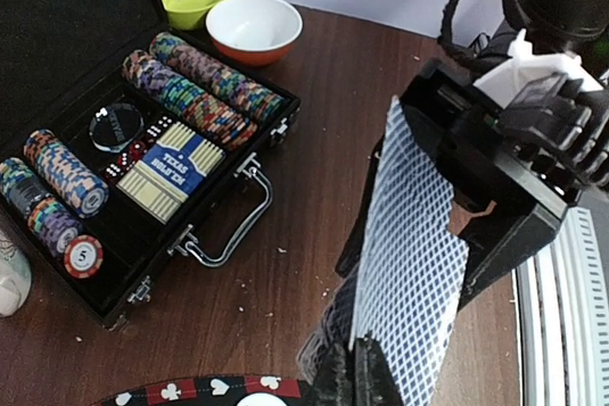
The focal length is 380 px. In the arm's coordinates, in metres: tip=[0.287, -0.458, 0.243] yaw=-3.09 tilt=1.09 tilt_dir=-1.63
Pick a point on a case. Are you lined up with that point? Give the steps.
Case: pixel (68, 1)
Spot straight below the gripper: (298, 387)
Offset right in the image ≈ -0.286 m
Offset up in the image ≈ 0.297 m
Image right, in the arm's axes = (cos(yaw), sin(yaw)) = (cos(-3.09), sin(-3.09)) = (-0.999, -0.052)
Image up, in the arm's axes = (-sin(yaw), cos(yaw)) = (0.052, -0.999)
Move = offset right × image right + offset up × image up = -0.286 × (-0.999, -0.052) + 0.297 × (0.052, -0.999) = (0.301, -0.282) m
Goal = tip + move = (0.287, -0.458) + (0.301, -0.282) = (0.588, -0.740) m
Distance to move = √(0.301² + (-0.282)²) = 0.412 m
Lined up (within 0.02 m)? 0.412 ≥ 0.02, so no
